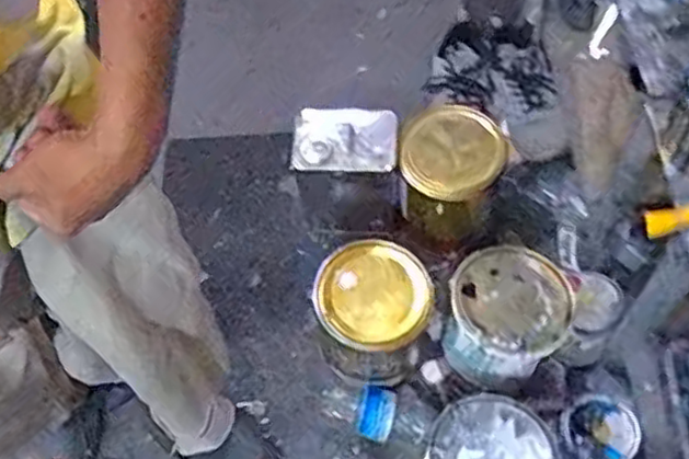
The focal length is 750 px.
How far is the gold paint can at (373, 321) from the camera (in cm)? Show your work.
Opposite edges: (372, 239), (373, 385)
Actual size ≈ 21.2 cm
Size in pixels = √((373 − 372)² + (385 − 239)²) = 146 px
Distance from the camera = focal length × actual size ÷ size in pixels = 750 × 21.2 ÷ 146 = 108.9 cm
